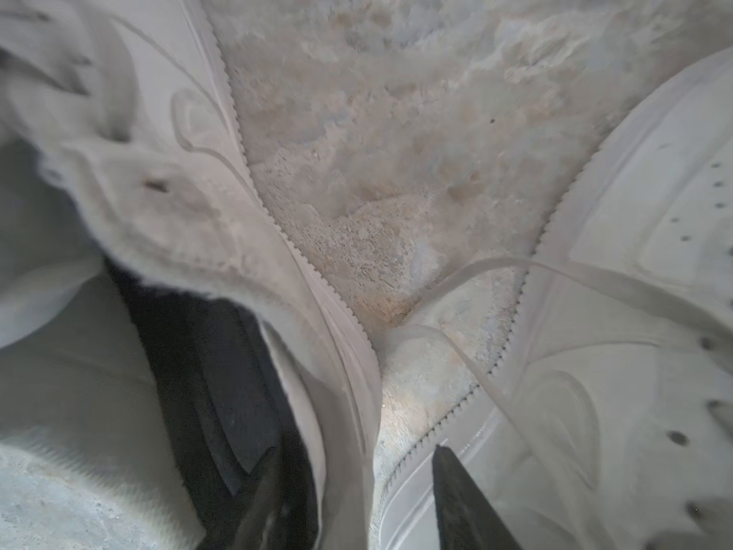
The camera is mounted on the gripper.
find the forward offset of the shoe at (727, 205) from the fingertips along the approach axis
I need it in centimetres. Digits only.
3.4

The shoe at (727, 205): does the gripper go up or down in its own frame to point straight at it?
up

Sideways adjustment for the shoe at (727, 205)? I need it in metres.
right 0.109

